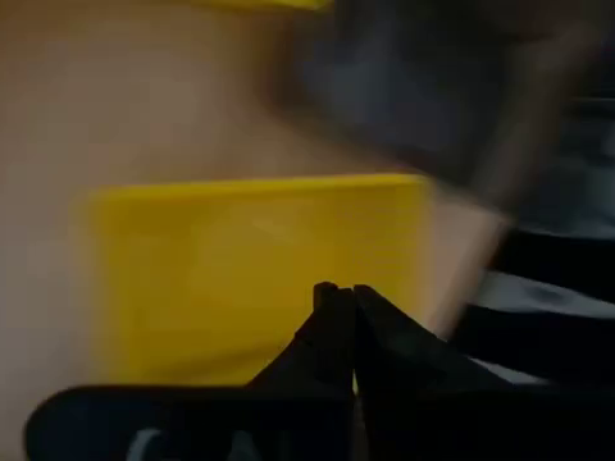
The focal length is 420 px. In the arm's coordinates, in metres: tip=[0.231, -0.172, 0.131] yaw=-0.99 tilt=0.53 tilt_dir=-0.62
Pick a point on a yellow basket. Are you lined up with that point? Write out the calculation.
Yellow basket: at (218, 250)
Going straight down, the gripper lands at: (214, 233)
Gap right in the image ≈ 0.002 m
Gap up in the image ≈ -0.010 m
Image right, in the arm's axes = (cos(yaw), sin(yaw)) = (cos(-0.99), sin(-0.99)) = (0.549, -0.836)
Image up, in the arm's axes = (-sin(yaw), cos(yaw)) = (0.836, 0.549)
Move = gap right × image right + gap up × image up = 0.002 × (0.549, -0.836) + (-0.010) × (0.836, 0.549) = (-0.007, -0.007) m
Target = tip + move = (0.231, -0.172) + (-0.007, -0.007) = (0.224, -0.179) m
Length of the move = √((-0.007)² + (-0.007)²) = 0.010 m
Lined up (within 0.02 m)? 0.010 < 0.02, so yes
